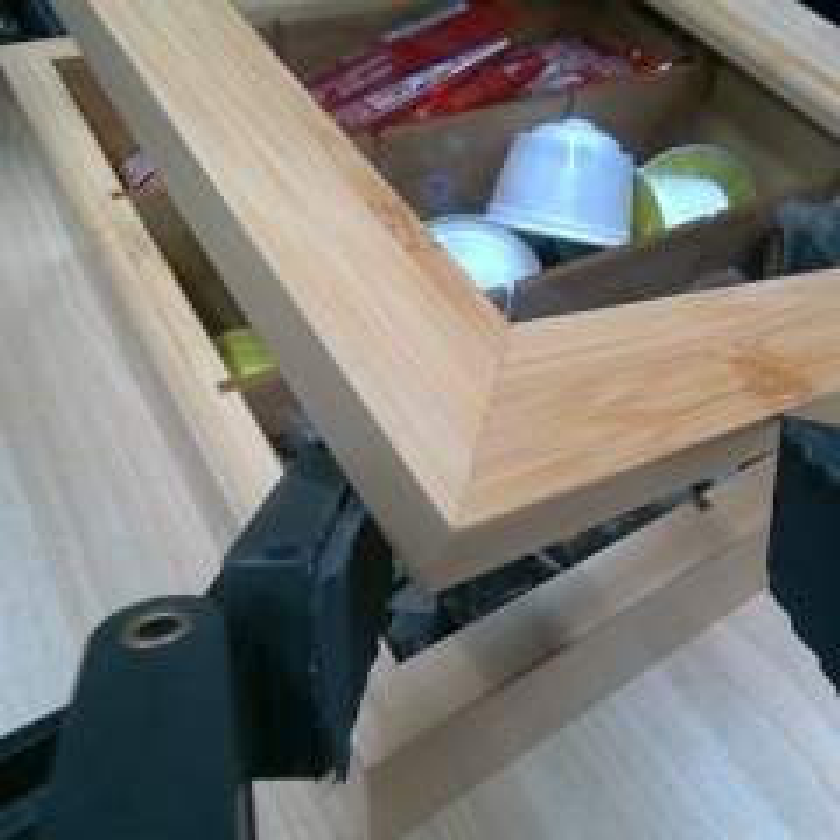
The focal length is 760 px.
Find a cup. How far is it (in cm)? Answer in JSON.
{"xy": [561, 197], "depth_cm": 22.4}
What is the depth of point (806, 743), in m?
0.200
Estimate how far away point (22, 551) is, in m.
0.202
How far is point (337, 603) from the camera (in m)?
0.073
